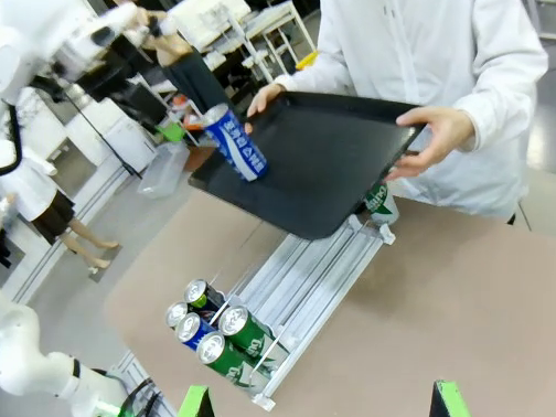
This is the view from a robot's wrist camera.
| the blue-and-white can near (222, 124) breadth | 0.05 m |
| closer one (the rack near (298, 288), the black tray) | The black tray |
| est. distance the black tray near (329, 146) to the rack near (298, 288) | 0.27 m |
